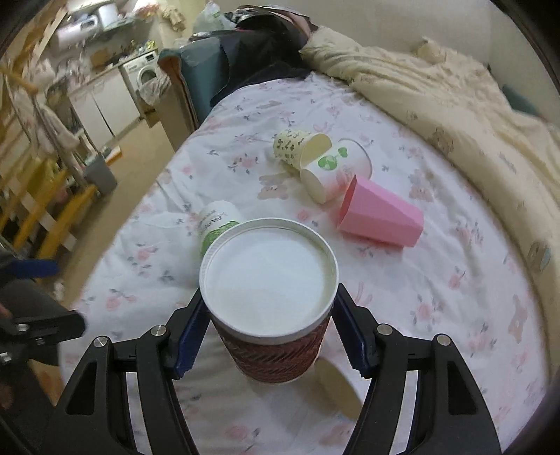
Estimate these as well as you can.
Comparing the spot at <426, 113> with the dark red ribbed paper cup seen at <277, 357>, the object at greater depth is the spot at <426, 113>.
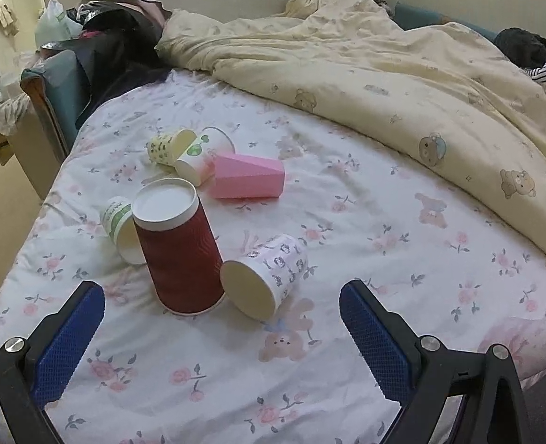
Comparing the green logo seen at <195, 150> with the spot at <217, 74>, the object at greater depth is the spot at <217, 74>.
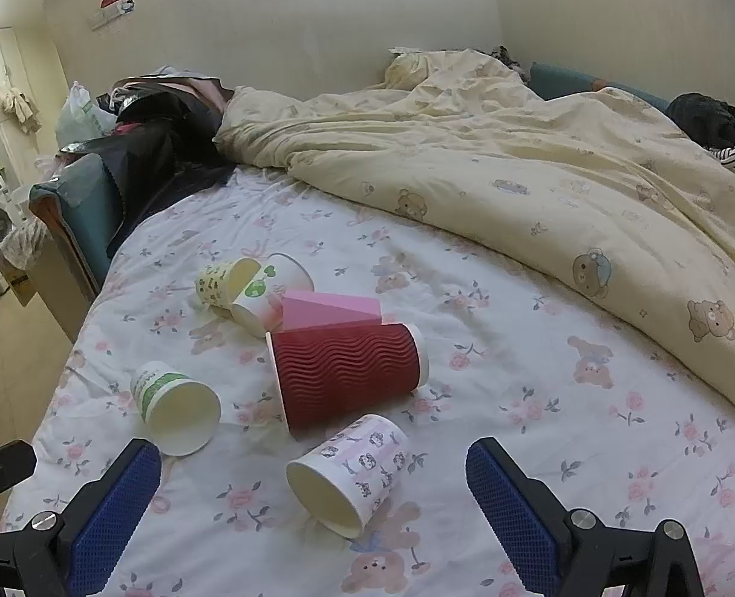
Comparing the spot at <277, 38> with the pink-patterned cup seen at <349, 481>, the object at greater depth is the spot at <277, 38>.
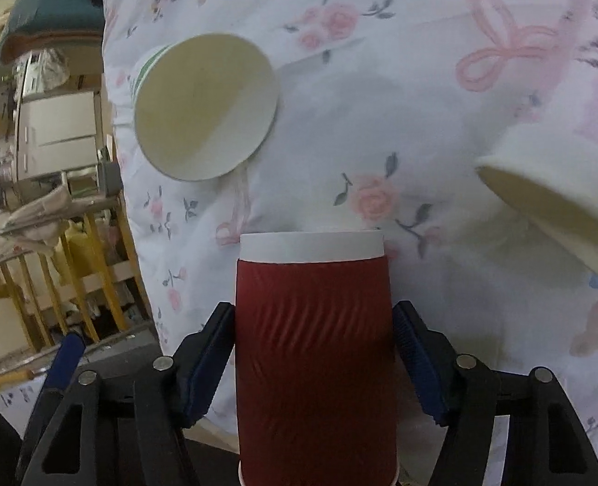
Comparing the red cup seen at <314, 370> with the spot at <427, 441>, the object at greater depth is the spot at <427, 441>.
